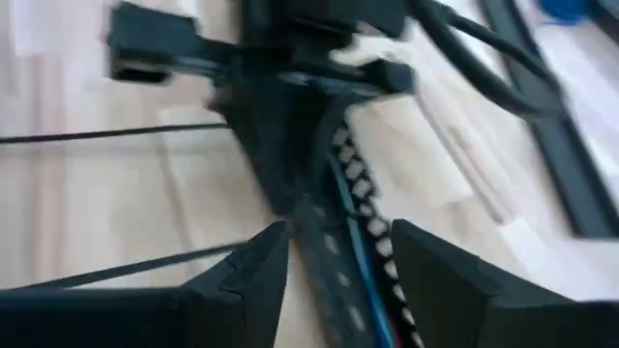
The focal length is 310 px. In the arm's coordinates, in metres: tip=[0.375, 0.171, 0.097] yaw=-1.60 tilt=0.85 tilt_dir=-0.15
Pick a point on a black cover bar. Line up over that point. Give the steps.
Black cover bar: at (578, 184)
Where the gripper would land: (305, 280)
Gap right in the image ≈ 0.256 m
Gap up in the image ≈ 0.095 m
Image right, in the arm's axes = (cos(yaw), sin(yaw)) = (cos(-1.60), sin(-1.60)) = (-0.029, -1.000)
Image up, in the arm's axes = (-sin(yaw), cos(yaw)) = (1.000, -0.029)
Move = gap right × image right + gap up × image up = 0.256 × (-0.029, -1.000) + 0.095 × (1.000, -0.029) = (0.088, -0.259) m
Target = tip + move = (0.375, 0.171) + (0.088, -0.259) = (0.463, -0.088) m
Distance to move = √(0.088² + (-0.259)²) = 0.274 m
Lined up before moving (within 0.02 m)? 0.274 ≥ 0.02, so no
